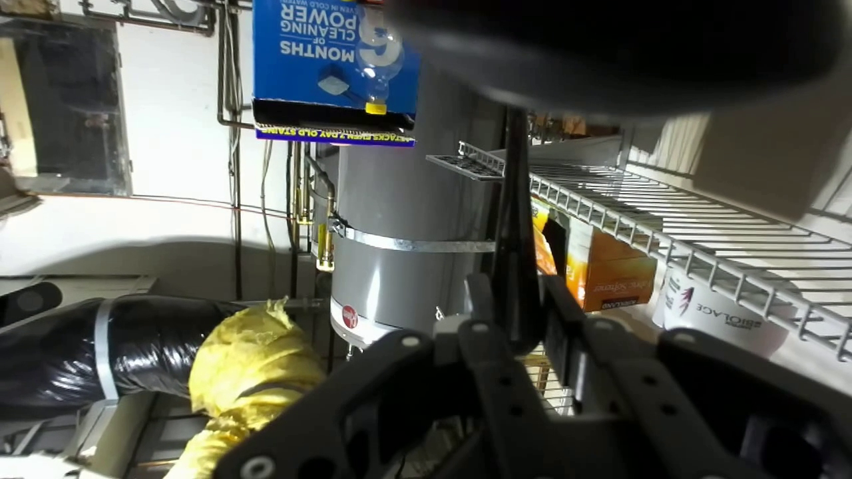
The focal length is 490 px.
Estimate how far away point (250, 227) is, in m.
2.44
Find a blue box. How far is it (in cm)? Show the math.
Position in the image: (335, 60)
Edges: (254, 68), (418, 74)
Apparent size = sqrt((418 - 254)^2 + (74 - 68)^2) = 164 px
Physical size: about 28.6 cm
Depth = focal length * physical size / apparent size = 490 * 28.6 / 164 = 85.5 cm
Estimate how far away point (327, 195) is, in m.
1.79
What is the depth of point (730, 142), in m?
0.76
